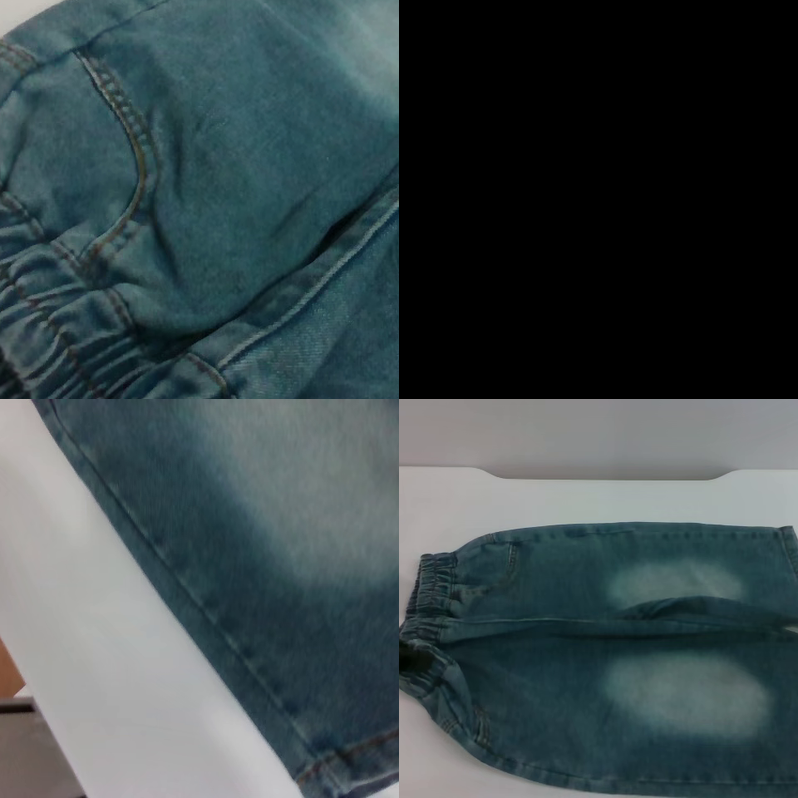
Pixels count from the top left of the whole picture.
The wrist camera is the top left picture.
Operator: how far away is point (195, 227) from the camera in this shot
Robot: Approximately 0.273m.
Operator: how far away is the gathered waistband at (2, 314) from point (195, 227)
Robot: Approximately 0.088m.
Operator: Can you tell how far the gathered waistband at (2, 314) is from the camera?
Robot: Approximately 0.216m.
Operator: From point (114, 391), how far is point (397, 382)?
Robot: Approximately 0.122m.
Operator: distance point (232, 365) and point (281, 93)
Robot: Approximately 0.161m.
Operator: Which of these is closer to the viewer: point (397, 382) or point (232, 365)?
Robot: Point (232, 365).
